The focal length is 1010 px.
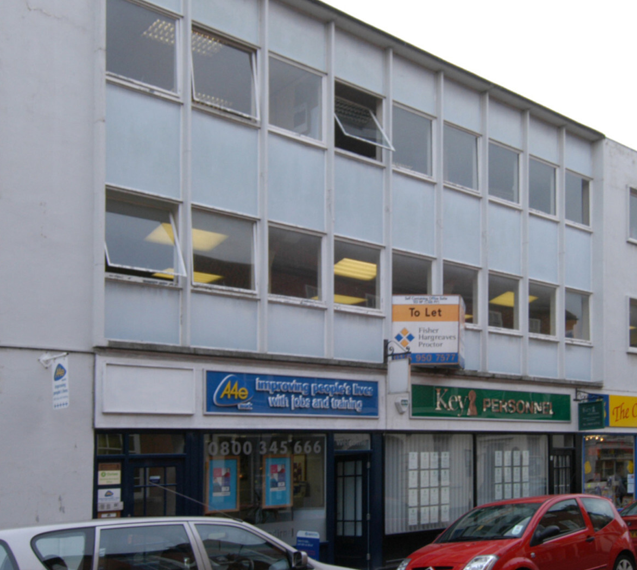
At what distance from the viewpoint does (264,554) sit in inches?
365

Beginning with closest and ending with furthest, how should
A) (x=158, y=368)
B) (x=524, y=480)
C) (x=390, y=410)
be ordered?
(x=158, y=368), (x=390, y=410), (x=524, y=480)

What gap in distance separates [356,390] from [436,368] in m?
2.06

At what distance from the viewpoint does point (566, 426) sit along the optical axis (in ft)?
70.9

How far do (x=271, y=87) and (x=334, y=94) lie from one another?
4.80 ft

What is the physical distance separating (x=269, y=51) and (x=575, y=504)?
8224 mm

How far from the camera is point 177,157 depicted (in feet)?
46.5

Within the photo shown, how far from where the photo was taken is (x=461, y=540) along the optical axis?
41.8ft

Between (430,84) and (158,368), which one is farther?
(430,84)

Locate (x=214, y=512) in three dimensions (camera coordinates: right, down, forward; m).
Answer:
(-1.45, 3.16, 14.10)

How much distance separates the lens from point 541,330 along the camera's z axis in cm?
2137

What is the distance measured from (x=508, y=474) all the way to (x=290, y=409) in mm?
6807

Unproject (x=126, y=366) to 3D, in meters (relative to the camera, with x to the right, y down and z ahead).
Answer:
(-2.49, 1.05, 13.05)

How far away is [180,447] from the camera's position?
45.2ft

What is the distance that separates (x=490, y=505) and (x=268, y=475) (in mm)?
3426

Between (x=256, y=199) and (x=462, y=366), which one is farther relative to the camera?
(x=462, y=366)

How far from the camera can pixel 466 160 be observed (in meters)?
20.0

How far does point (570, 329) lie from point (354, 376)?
767 cm

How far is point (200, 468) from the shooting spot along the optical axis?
1391cm

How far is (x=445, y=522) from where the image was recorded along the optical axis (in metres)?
18.4

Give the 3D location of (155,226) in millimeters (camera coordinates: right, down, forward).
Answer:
(-2284, -816, 13996)

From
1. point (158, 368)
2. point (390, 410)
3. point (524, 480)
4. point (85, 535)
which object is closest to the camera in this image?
point (85, 535)

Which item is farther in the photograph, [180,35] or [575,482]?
[575,482]
